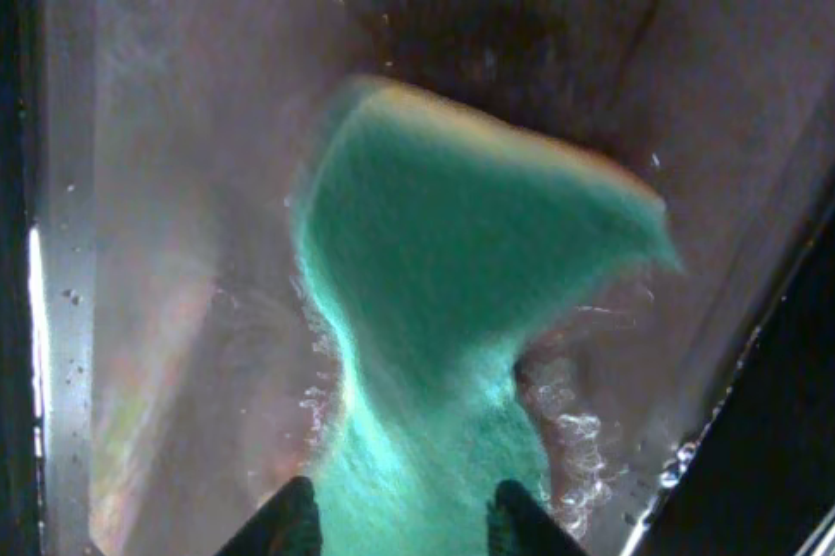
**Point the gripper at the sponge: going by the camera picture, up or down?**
In image space, the end effector points at the sponge after moving up.

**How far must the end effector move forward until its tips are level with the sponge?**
The approach depth from the fingertips to the sponge is about 2.5cm.

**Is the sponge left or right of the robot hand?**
Measured against the claw, the sponge lies right.

